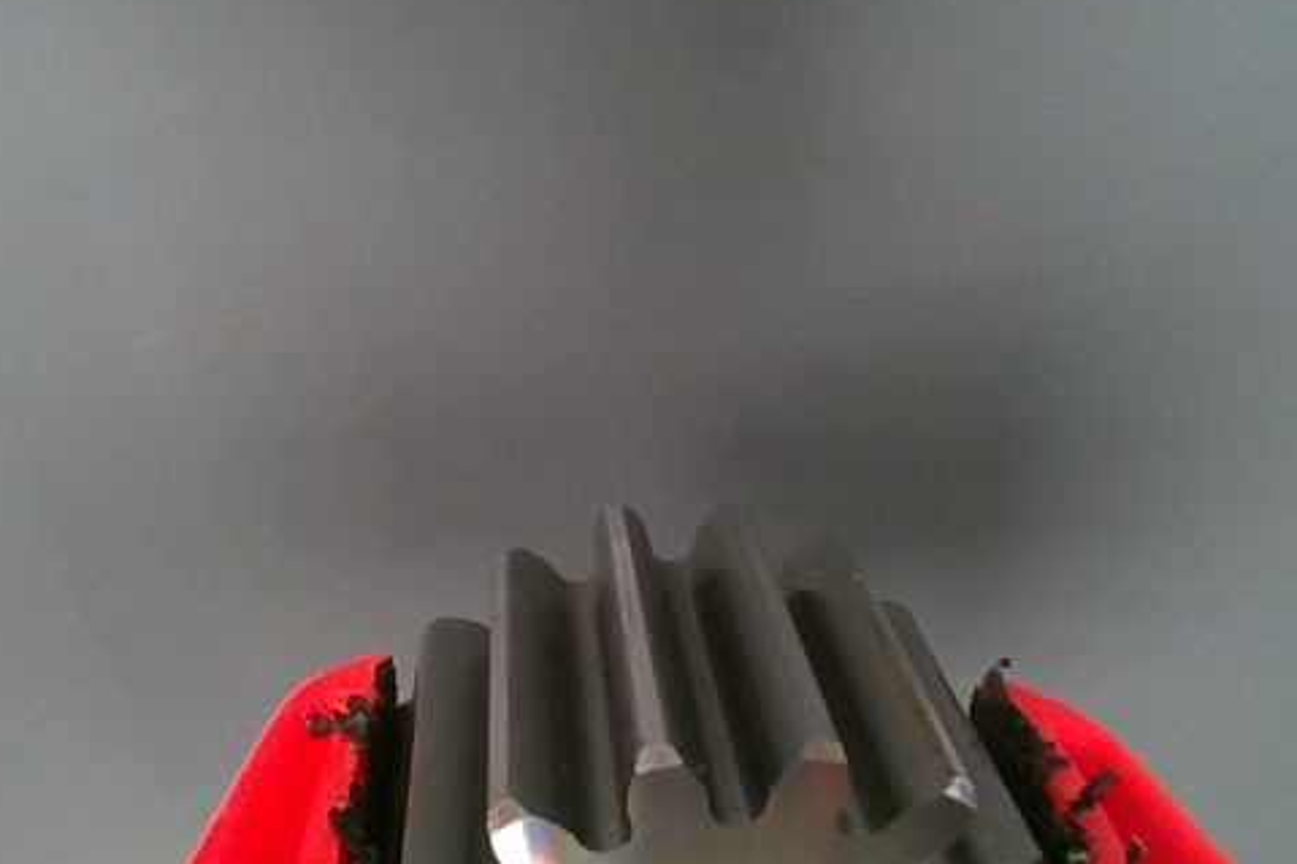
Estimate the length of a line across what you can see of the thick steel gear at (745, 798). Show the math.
True span ~ 4.3 cm
Edges: (407, 798), (1008, 798)
Span in pixels = 1008 - 407 = 601 px
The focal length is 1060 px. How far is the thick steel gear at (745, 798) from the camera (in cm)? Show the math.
Depth = focal length * true span / span in pixels = 1060 * 4.3 / 601 = 7.6 cm
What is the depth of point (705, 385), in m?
0.129
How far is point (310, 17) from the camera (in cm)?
10.9
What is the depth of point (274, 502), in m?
0.136
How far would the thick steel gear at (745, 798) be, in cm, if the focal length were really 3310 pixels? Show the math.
Depth = focal length * true span / span in pixels = 3310 * 4.3 / 601 = 23.7 cm
